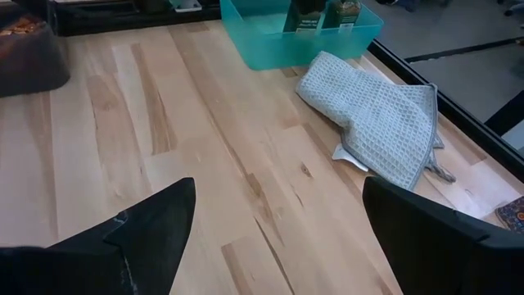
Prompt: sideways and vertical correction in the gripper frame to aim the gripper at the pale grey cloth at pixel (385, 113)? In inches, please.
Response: right: 6.4 inches, then down: 1.3 inches

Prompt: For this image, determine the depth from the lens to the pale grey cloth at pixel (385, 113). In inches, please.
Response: 14.7 inches

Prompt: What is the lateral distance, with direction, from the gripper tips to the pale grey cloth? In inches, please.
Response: right: 6.4 inches

